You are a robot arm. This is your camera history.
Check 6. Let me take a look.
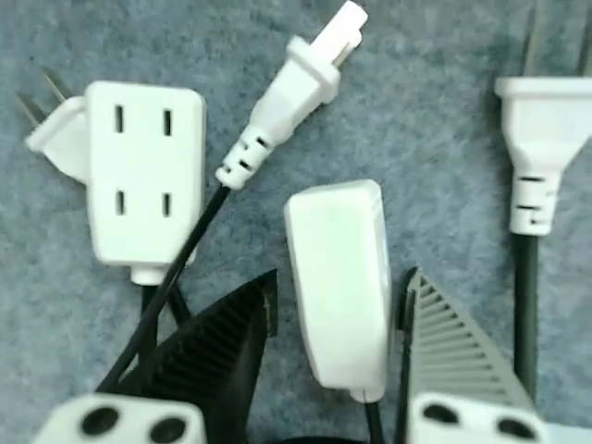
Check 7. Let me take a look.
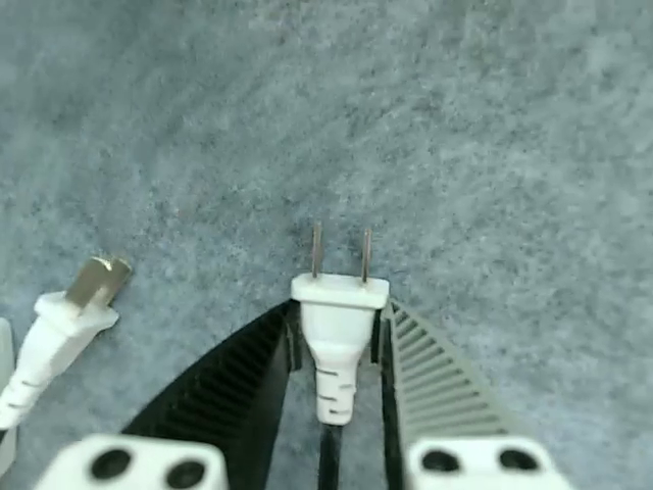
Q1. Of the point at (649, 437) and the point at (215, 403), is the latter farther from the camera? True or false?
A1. false

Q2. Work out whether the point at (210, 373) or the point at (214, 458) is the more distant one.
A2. the point at (210, 373)

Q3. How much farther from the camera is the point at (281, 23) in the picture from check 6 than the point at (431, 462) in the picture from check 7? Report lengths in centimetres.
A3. 3 cm

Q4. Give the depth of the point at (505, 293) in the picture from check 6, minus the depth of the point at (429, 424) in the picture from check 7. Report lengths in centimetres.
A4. 2 cm

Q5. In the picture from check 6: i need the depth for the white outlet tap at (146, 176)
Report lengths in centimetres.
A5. roughly 11 cm

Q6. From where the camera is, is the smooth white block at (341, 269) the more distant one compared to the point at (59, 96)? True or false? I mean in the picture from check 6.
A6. false

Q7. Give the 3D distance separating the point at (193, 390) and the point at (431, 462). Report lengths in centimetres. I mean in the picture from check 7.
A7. roughly 5 cm

